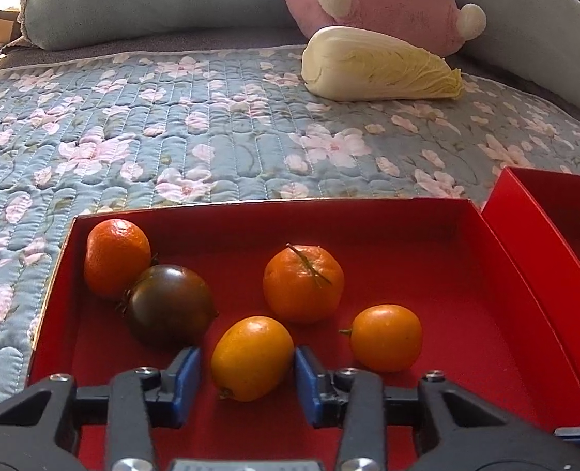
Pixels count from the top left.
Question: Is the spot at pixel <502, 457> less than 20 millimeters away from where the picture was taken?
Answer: No

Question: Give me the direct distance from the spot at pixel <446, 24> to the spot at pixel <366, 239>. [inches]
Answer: approx 18.6 inches

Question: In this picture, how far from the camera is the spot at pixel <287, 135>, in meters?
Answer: About 0.330 meters.

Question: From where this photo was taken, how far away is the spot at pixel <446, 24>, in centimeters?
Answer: Roughly 50.1 centimeters.

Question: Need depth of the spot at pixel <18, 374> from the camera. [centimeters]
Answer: Close to 14.6 centimeters.

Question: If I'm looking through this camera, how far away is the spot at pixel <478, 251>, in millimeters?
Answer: Maybe 225 millimeters.

